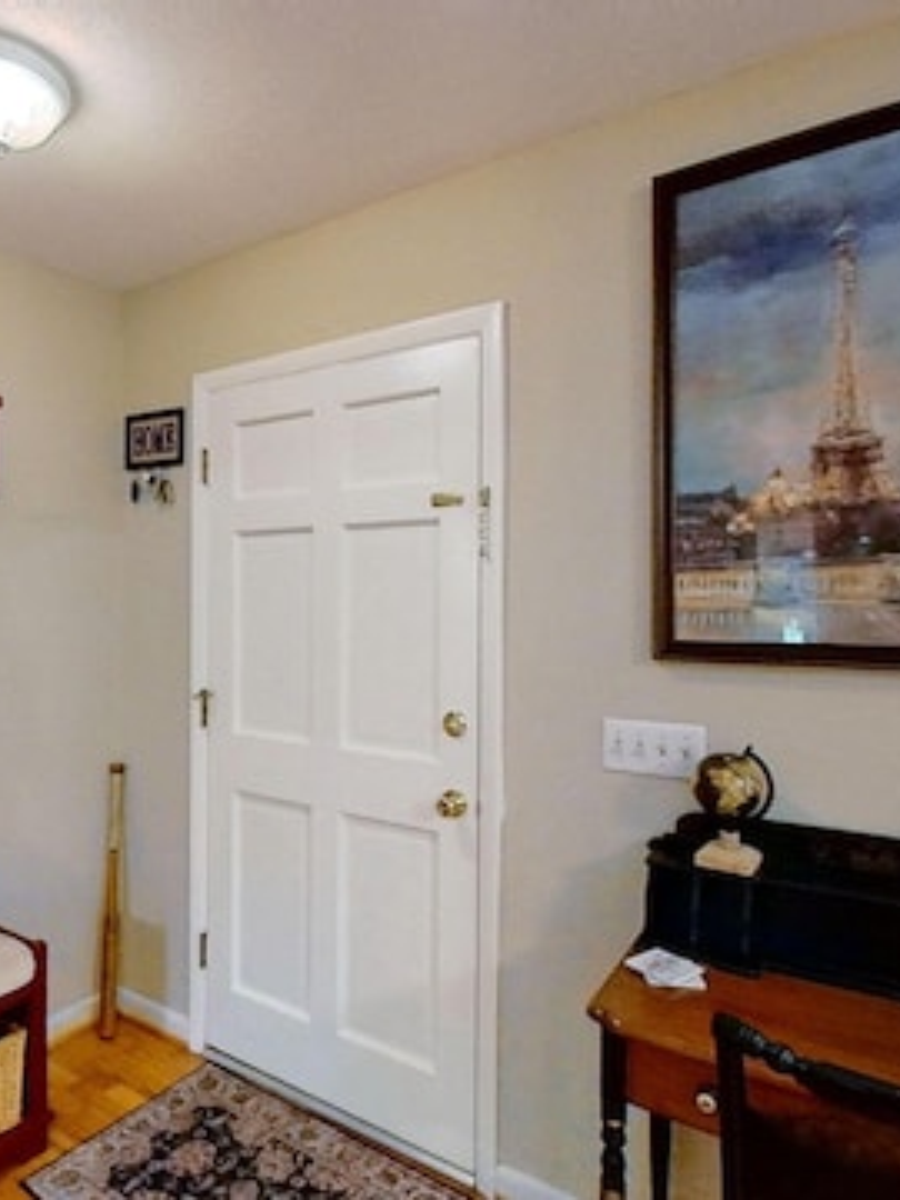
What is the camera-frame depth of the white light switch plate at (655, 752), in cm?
172.1
